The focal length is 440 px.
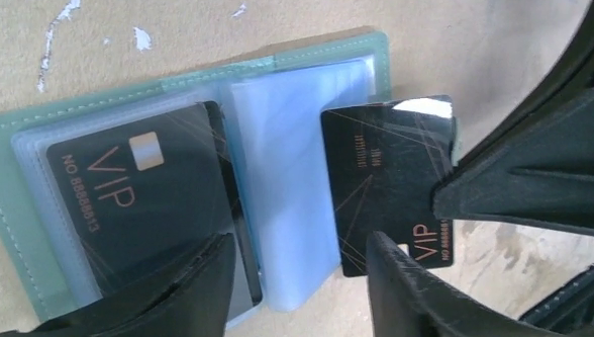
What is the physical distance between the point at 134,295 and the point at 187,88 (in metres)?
0.081

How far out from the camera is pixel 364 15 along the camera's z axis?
7.47 inches

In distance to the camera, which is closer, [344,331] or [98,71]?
[98,71]

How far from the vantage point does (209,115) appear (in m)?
0.149

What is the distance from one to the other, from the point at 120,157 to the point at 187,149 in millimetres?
21

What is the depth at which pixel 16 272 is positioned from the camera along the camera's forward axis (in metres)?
0.137

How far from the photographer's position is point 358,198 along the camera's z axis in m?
0.192

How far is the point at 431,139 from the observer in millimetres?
177

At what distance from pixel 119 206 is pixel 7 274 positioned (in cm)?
4.1

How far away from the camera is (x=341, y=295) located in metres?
0.221

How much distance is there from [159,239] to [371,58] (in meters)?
0.112

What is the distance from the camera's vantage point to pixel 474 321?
7.3 centimetres

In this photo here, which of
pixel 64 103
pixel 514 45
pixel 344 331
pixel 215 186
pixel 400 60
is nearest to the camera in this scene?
pixel 64 103

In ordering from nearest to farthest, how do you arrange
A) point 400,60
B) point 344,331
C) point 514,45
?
1. point 400,60
2. point 344,331
3. point 514,45

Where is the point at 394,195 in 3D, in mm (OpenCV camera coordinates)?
(43, 12, 189)

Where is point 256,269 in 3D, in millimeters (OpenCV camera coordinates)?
(-16, 40, 175)

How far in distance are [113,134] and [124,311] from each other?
0.069 m

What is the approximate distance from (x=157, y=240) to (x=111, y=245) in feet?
0.046

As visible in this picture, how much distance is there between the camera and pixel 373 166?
0.184 meters

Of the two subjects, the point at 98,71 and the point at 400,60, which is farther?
the point at 400,60

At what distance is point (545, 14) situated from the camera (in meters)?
0.261

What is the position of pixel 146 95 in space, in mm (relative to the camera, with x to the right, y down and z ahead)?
(-50, -24, 147)
